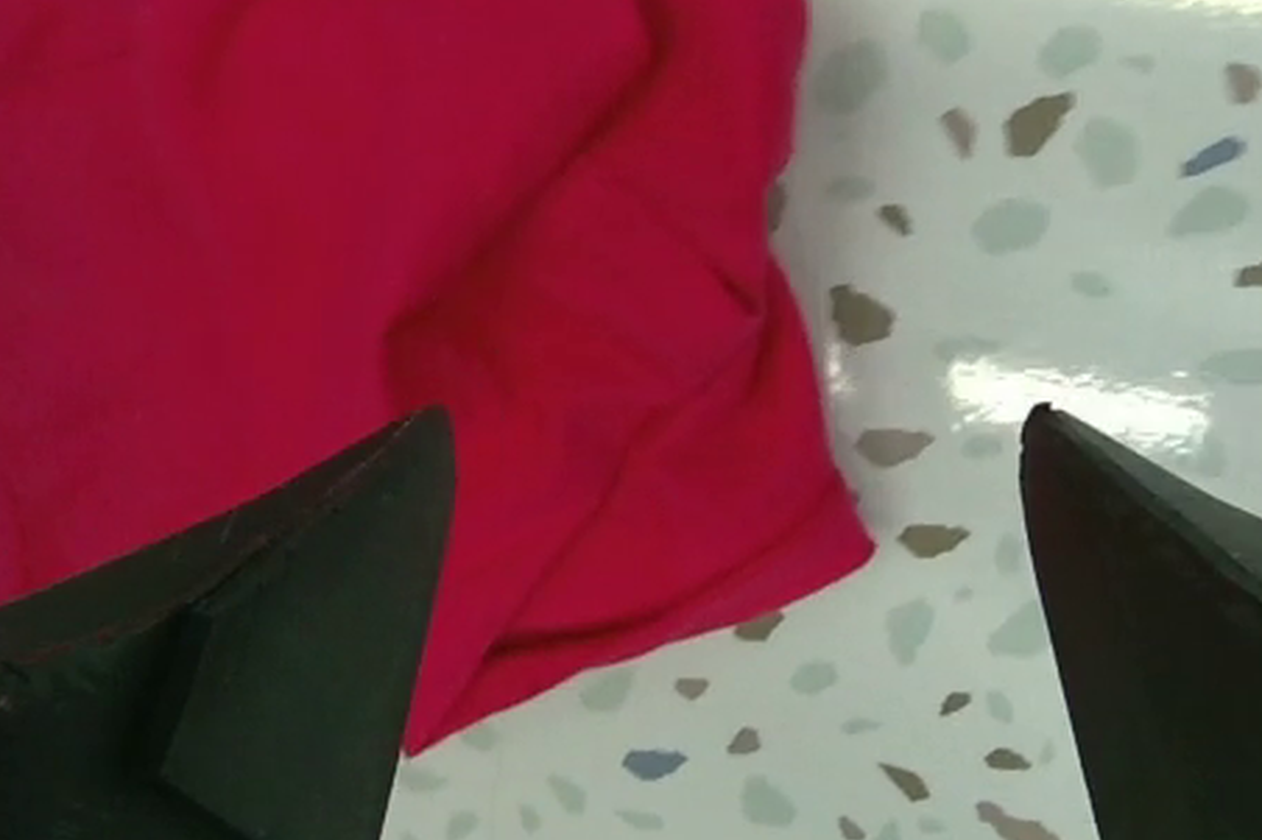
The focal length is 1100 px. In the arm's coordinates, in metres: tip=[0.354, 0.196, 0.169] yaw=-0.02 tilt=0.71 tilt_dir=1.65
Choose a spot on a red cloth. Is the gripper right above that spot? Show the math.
Red cloth: at (322, 113)
Spot straight below the gripper: (782, 290)
Error right in the image ≈ -0.111 m
Error up in the image ≈ 0.043 m
Image right, in the arm's axes = (cos(yaw), sin(yaw)) = (cos(-0.02), sin(-0.02)) = (1.000, -0.020)
Image up, in the arm's axes = (-sin(yaw), cos(yaw)) = (0.020, 1.000)
Move = error right * image right + error up * image up = -0.111 * (1.000, -0.020) + 0.043 * (0.020, 1.000) = (-0.110, 0.045) m
Target = tip + move = (0.354, 0.196) + (-0.110, 0.045) = (0.244, 0.241) m
Length of the move = sqrt((-0.110)^2 + 0.045^2) = 0.119 m
Lined up (within 0.02 m)? 0.119 >= 0.02, so no
